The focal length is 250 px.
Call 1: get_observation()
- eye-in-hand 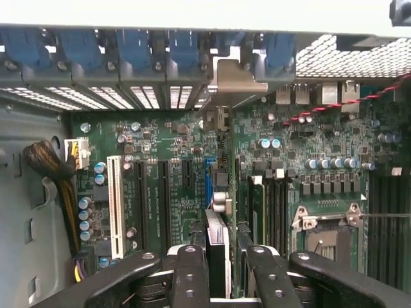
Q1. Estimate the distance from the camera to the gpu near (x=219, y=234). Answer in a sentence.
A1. In camera coordinates, the gpu near (x=219, y=234) has a depth of 13.2cm.

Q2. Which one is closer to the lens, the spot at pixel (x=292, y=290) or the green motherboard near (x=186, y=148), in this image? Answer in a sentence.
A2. Weighing the spot at pixel (x=292, y=290) against the green motherboard near (x=186, y=148) for camera distance, the nearer is the spot at pixel (x=292, y=290).

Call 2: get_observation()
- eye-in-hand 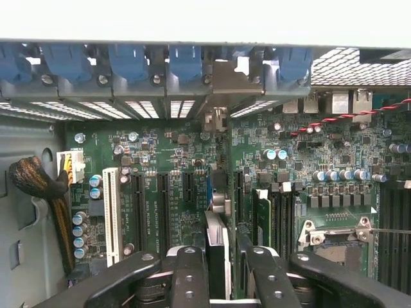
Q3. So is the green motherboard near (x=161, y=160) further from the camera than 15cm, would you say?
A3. yes

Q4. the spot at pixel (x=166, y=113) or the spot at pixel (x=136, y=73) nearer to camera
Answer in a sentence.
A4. Of the spot at pixel (x=166, y=113) and the spot at pixel (x=136, y=73), the shallower in depth is the spot at pixel (x=136, y=73).

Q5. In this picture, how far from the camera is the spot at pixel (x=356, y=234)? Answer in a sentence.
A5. The spot at pixel (x=356, y=234) has a depth from the camera of 23.3cm.

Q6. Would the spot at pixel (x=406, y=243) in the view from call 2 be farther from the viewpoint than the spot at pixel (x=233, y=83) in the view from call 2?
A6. yes

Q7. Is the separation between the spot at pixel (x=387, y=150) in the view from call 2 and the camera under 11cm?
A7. no

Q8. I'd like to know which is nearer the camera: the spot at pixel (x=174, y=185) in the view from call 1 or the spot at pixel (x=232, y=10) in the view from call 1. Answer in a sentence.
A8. Between the spot at pixel (x=174, y=185) in the view from call 1 and the spot at pixel (x=232, y=10) in the view from call 1, the one that comes first in depth is the spot at pixel (x=232, y=10) in the view from call 1.

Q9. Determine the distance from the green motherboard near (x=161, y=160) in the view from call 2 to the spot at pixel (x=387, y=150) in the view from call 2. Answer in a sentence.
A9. A string stretched from the green motherboard near (x=161, y=160) in the view from call 2 to the spot at pixel (x=387, y=150) in the view from call 2 would measure 20.9cm.

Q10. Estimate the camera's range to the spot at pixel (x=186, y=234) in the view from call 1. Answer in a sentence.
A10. The z-distance from the camera to the spot at pixel (x=186, y=234) in the view from call 1 is 22.8cm.

